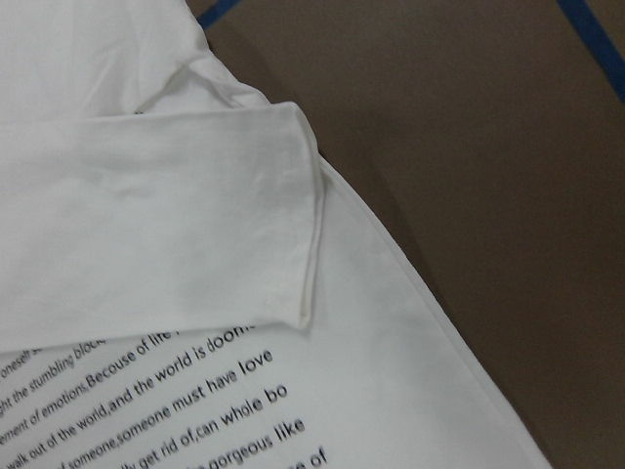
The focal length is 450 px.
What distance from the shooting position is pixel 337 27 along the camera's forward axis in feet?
0.838

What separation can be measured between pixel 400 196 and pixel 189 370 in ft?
0.566

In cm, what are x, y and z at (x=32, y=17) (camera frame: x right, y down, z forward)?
(-20.7, -15.9, 33.1)

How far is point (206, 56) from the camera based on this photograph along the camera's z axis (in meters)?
0.273

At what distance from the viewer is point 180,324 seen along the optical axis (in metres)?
0.292

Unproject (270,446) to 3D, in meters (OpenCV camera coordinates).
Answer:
(-0.026, 0.128, 0.272)

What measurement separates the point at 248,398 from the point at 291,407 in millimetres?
28

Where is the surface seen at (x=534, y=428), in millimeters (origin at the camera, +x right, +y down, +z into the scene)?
(111, 98, 227)

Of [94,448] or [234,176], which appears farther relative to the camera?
[94,448]

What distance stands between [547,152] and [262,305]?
6.84 inches

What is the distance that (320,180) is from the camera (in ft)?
0.834

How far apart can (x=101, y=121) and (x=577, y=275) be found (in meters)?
0.293

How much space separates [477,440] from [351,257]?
11.5cm

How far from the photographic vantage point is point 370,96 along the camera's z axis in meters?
0.250

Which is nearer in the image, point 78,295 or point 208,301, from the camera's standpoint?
point 208,301

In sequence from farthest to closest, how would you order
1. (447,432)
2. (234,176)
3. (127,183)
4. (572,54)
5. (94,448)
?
(94,448) > (127,183) > (234,176) > (447,432) > (572,54)

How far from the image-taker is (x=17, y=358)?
34.6cm

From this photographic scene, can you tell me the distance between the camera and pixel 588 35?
0.215 meters

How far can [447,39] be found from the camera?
23.6cm

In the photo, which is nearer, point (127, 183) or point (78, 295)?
point (127, 183)

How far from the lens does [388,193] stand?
0.248 meters

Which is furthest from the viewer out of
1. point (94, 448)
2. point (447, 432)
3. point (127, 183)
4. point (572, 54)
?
point (94, 448)

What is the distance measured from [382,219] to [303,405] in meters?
0.119
